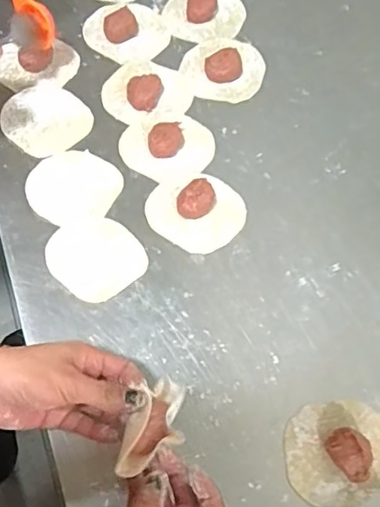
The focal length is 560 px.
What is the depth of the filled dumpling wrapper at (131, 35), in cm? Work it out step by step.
Opposite edges: (82, 35), (170, 35)
True span ≈ 9.3 cm
Span in the image = 170 − 82 = 88 px
Depth = focal length × true span ÷ span in the image = 560 × 9.3 ÷ 88 = 59.2 cm
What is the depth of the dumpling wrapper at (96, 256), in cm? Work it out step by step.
Opposite edges: (44, 260), (148, 260)
True span ≈ 9.3 cm
Span in the image = 148 − 44 = 104 px
Depth = focal length × true span ÷ span in the image = 560 × 9.3 ÷ 104 = 50.1 cm
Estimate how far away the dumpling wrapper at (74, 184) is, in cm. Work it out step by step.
Opposite edges: (24, 187), (123, 187)
True span ≈ 9.3 cm
Span in the image = 123 − 24 = 99 px
Depth = focal length × true span ÷ span in the image = 560 × 9.3 ÷ 99 = 52.6 cm
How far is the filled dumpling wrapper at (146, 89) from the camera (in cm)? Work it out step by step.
Opposite edges: (101, 102), (189, 85)
True span ≈ 9.0 cm
Span in the image = √((189 − 101)² + (102 − 85)²) = 90 px
Depth = focal length × true span ÷ span in the image = 560 × 9.0 ÷ 90 = 56.0 cm
